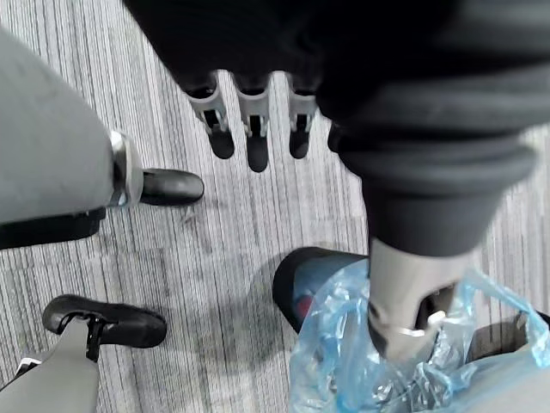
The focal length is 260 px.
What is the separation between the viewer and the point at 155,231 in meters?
0.477

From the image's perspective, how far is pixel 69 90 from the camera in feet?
0.487

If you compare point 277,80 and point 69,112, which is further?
point 277,80

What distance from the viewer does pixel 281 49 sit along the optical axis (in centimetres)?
6.2

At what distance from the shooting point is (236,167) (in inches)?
20.58

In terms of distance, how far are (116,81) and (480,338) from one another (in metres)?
1.110

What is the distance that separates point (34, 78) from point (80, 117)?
0.135 ft

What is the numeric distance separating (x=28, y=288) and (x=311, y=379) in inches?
18.52

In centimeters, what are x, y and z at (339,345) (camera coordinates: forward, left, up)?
(26.0, -5.6, -13.1)

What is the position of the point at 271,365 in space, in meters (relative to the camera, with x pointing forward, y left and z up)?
(0.553, 0.024, -0.321)

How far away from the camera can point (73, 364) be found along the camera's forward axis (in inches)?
11.53

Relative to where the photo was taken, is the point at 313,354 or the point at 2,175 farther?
the point at 313,354

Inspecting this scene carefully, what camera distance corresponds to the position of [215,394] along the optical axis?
515mm

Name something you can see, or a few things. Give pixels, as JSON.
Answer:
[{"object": "small bin", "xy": [288, 279]}]

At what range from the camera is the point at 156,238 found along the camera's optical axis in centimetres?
47.9

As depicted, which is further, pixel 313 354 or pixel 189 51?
pixel 313 354

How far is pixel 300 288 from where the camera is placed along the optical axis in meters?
0.439

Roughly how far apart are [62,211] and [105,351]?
0.429m
